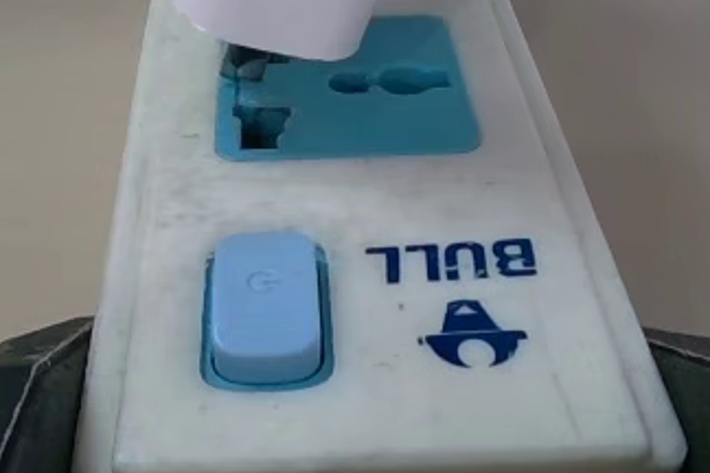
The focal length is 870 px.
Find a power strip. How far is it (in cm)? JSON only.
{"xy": [373, 377], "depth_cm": 8.1}
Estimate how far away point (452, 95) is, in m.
0.113
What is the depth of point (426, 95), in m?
0.113
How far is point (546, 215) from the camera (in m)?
0.097
